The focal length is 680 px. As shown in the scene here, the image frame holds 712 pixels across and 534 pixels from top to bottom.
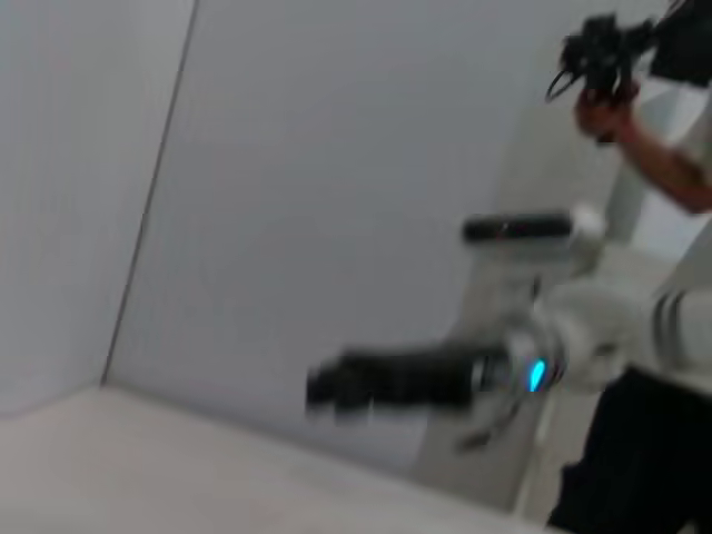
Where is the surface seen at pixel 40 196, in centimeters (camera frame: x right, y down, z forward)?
(-25.7, -6.2, 57.2)

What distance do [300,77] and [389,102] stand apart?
4.14 inches

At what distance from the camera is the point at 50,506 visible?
483 mm

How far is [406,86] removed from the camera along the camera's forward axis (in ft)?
2.50

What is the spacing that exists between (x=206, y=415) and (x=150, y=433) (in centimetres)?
11.9

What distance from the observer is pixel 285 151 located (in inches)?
30.57

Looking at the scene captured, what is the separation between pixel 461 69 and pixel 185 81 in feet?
1.02

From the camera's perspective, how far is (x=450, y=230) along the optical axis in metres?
0.76

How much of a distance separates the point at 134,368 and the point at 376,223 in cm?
33.1

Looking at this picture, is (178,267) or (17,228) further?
(178,267)

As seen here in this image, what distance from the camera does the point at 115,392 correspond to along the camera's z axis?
0.75m

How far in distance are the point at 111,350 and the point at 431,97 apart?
1.533 feet

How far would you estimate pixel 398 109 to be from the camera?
76.4 cm

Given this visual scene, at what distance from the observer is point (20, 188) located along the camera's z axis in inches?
21.33

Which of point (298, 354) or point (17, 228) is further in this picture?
point (298, 354)

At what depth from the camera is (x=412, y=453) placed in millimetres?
776

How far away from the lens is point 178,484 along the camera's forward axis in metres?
0.56

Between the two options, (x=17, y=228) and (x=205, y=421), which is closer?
(x=17, y=228)

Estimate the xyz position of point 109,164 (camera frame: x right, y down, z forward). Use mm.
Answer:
(-233, -103, 664)

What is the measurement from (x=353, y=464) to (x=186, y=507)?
24.3 centimetres

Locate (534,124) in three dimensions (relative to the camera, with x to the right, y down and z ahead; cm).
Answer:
(43.8, -34.4, 160.3)
